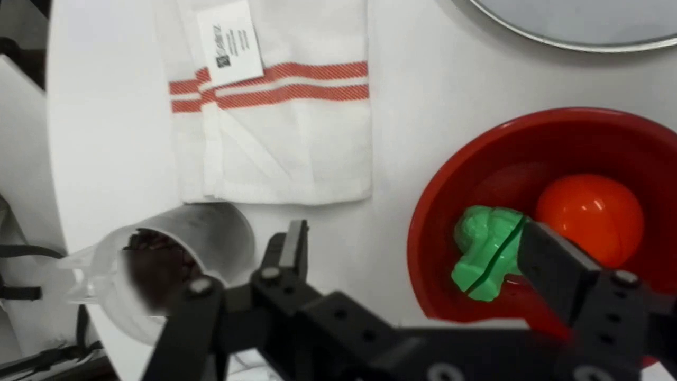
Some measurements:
Is the spot at <433, 332> in front of the towel, as seen from the camera?
yes
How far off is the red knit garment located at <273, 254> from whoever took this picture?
There isn't a red knit garment in this view.
Measure the straight-line distance from the spot at <384, 298> to the spot at <557, 165>.
roughly 15.7 cm
Point to a tag.
<231, 43>
Determine the additional camera distance of the spot at <79, 168> over the spot at <243, 177>.
roughly 5.9 cm
I'd like the distance from the camera to the red bowl located at <508, 164>.
roughly 25.6 cm
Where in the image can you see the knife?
This photo doesn't show any knife.
